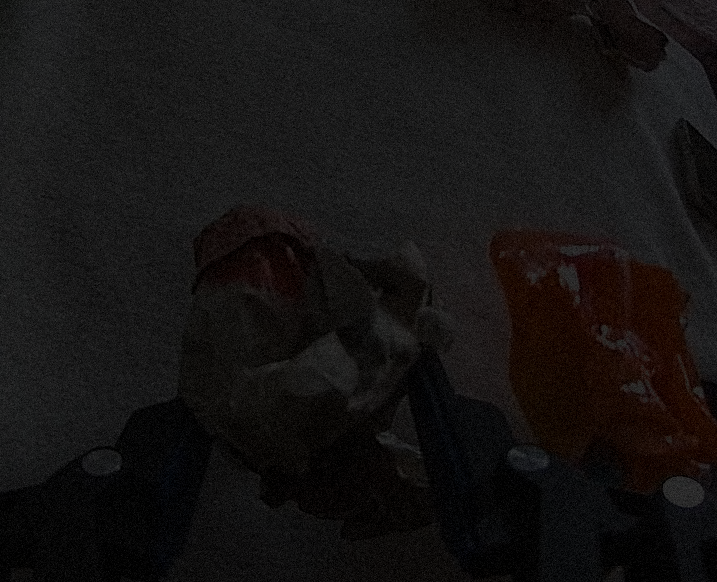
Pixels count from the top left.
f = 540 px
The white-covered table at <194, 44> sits 17.4cm from the camera.
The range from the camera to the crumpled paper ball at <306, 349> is 9.3cm.
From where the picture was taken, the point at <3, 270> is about 12.4cm away.
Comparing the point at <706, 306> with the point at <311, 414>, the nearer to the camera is the point at <311, 414>.
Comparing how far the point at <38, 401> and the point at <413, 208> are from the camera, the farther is the point at <413, 208>.
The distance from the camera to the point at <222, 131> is 17.1cm.
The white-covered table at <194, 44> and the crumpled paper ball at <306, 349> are 13.8cm apart.
